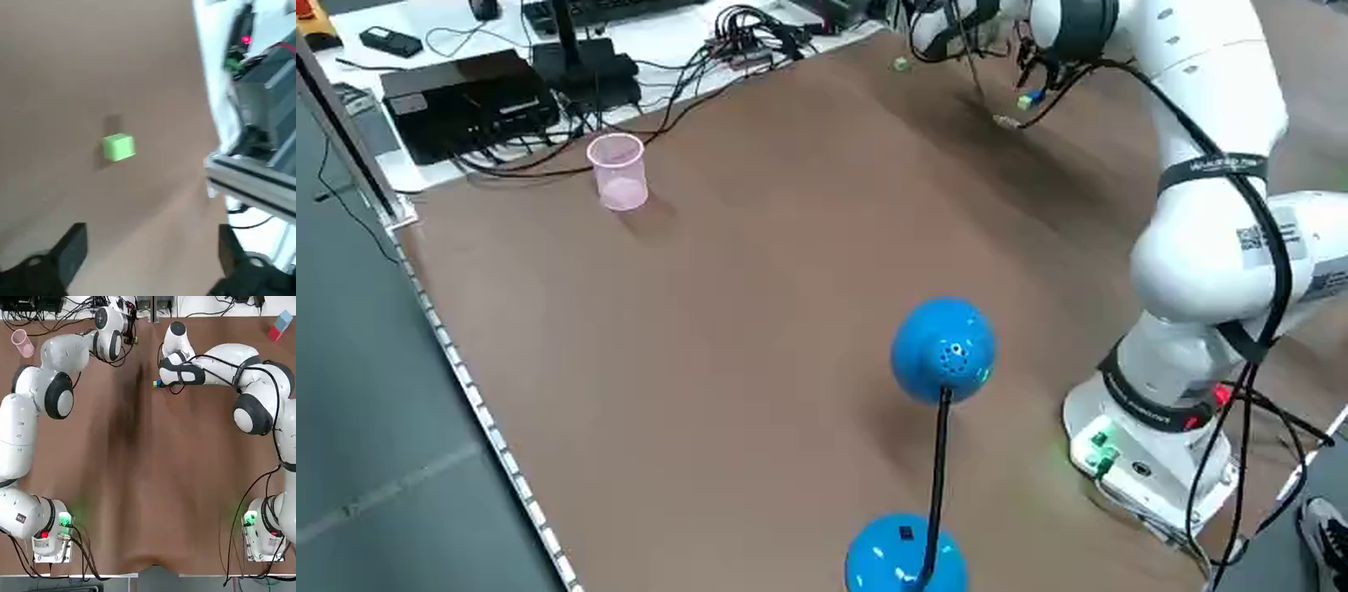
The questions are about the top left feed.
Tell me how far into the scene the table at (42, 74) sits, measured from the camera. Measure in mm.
198
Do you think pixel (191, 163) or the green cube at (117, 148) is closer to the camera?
green cube at (117, 148)
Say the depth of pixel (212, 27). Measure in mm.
289
